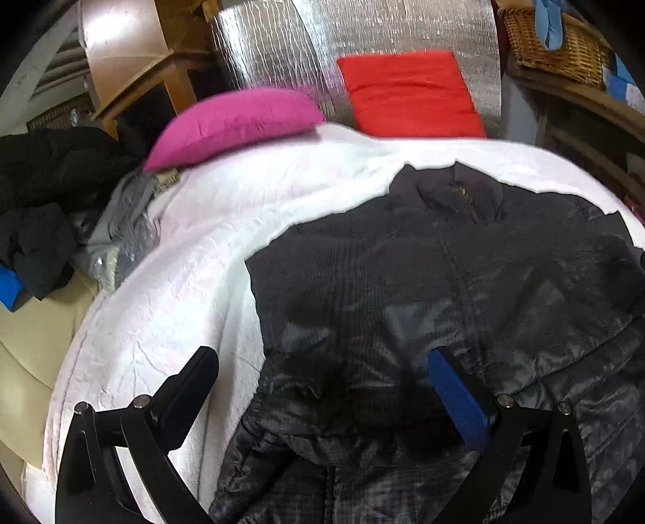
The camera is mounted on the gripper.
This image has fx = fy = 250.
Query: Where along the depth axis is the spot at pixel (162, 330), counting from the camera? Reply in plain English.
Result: The camera is 0.249 metres from the spot at pixel (162, 330).
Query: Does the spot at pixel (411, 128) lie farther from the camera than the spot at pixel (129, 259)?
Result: yes
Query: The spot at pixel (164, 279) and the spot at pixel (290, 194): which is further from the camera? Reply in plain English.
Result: The spot at pixel (290, 194) is further.
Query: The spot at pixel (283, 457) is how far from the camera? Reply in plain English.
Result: Maybe 0.120 metres.
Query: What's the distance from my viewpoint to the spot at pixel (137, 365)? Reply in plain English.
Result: It's about 0.219 metres away.
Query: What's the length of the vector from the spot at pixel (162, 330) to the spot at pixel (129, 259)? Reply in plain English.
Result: Estimated: 0.264 metres.
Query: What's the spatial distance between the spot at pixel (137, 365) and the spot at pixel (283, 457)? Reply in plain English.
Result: Just about 0.218 metres.
